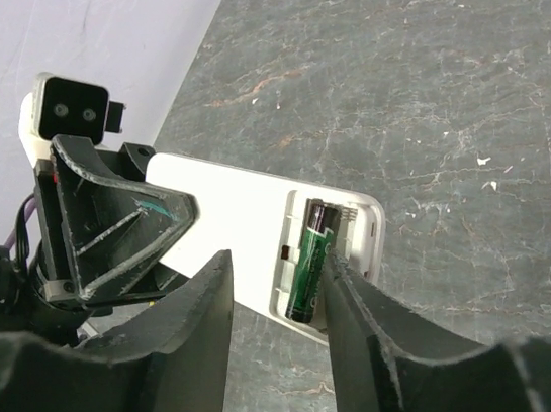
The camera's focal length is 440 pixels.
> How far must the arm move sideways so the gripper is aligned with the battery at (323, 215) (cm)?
right 1.5 centimeters
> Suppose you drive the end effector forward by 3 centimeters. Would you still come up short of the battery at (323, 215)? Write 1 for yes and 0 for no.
0
